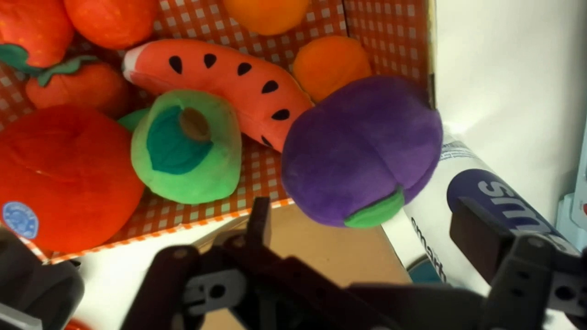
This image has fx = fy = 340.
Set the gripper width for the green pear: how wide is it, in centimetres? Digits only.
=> 5.9
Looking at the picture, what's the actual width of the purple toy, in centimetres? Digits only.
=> 7.5
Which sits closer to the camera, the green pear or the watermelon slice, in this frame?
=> green pear
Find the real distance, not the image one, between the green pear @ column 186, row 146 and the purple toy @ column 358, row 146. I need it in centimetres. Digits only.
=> 7.9
